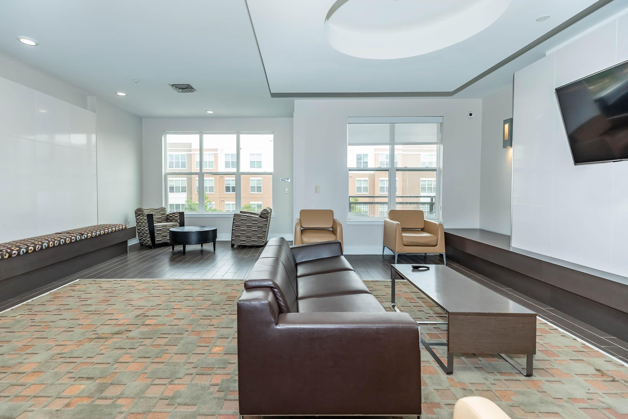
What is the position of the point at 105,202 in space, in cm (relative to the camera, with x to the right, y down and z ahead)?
(-402, -13, 624)

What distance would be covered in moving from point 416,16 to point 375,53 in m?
0.60

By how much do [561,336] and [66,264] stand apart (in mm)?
5704

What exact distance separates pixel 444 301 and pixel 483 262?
285cm

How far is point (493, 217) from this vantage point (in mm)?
5695

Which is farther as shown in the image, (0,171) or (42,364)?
(0,171)

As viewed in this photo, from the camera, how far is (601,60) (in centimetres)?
301

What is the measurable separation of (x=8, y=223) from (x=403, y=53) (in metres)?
5.46

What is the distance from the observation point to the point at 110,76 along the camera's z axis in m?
4.84

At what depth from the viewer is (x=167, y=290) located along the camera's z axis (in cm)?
382

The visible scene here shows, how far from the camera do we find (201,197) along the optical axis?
7.91m

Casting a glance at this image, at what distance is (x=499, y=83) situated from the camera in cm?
517

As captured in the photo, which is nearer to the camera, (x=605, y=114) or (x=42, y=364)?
(x=42, y=364)

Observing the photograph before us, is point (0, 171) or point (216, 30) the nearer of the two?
point (216, 30)

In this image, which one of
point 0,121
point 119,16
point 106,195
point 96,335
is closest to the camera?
point 96,335

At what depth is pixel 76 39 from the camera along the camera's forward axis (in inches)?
143

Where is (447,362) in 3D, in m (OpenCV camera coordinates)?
(0.87, 1.00, 2.11)

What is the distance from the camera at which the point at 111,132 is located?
645 cm

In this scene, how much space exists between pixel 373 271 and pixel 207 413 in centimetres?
334

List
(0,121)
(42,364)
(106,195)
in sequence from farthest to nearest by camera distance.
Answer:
(106,195) → (0,121) → (42,364)

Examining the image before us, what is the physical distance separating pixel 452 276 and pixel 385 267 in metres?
2.11

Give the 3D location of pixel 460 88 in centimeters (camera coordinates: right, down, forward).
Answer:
(245, -202, 543)

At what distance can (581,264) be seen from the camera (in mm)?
3266
